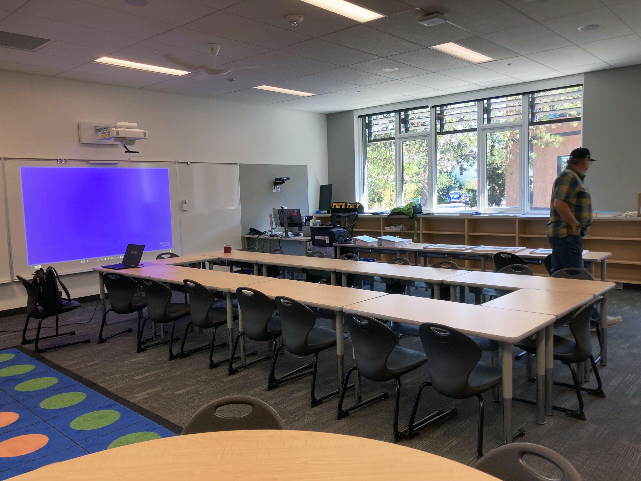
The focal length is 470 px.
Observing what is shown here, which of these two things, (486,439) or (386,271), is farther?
(386,271)

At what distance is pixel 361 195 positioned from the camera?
10.5m

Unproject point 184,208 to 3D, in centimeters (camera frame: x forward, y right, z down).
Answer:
(821, -241, -57)

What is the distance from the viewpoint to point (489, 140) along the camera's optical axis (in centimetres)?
876

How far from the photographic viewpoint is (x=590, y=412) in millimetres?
3158

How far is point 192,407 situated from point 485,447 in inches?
81.0

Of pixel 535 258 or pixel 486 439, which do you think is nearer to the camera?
pixel 486 439

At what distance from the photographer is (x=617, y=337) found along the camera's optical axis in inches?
185

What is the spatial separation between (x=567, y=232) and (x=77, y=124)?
6614 mm

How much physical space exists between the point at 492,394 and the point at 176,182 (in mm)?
6363

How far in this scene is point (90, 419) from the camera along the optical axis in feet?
10.9

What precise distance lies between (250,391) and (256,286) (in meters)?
0.96

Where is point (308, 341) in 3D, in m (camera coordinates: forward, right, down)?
(3.62, -0.09, 0.79)

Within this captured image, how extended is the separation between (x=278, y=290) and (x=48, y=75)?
16.5ft

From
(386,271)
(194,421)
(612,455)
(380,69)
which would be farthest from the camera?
(380,69)

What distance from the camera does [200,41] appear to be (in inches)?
206

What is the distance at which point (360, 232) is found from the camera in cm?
1031

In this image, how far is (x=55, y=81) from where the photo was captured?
663cm

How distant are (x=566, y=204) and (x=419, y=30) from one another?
7.98 ft

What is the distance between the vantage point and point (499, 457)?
1.38 m

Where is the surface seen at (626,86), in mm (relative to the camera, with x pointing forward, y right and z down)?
(7051, 4637, -2340)

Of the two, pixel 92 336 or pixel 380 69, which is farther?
pixel 380 69

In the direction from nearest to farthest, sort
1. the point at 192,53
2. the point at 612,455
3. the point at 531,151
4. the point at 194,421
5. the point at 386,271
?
the point at 194,421 → the point at 612,455 → the point at 386,271 → the point at 192,53 → the point at 531,151
